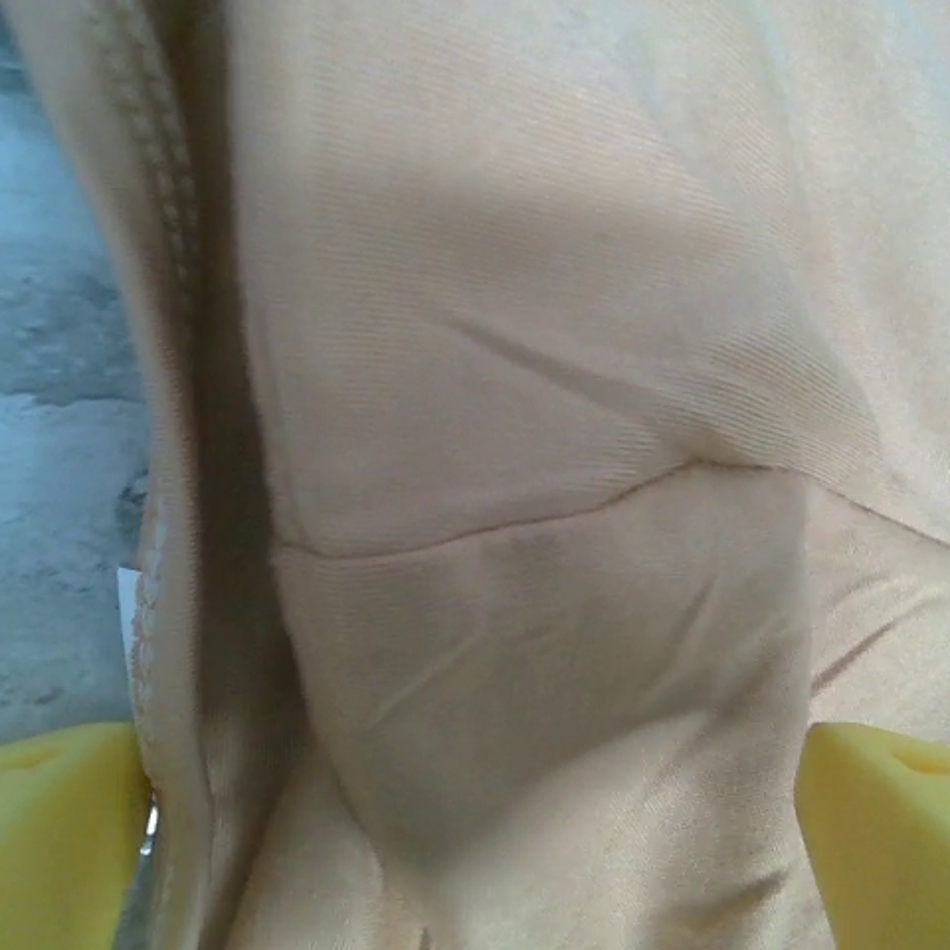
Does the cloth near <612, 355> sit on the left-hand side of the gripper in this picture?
no
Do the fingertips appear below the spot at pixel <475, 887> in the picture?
No.
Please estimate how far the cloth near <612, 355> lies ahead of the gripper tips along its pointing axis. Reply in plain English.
Moving straight along its axis, the tool tip reaches the level of the cloth near <612, 355> after 1.3in.
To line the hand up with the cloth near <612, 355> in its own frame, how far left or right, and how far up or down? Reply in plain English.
The alignment correction needed for the cloth near <612, 355> in the gripper's own frame is 0.7in to the right and 1.6in up.
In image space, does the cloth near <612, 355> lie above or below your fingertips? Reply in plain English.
In the photo, the cloth near <612, 355> is above the fingertips.
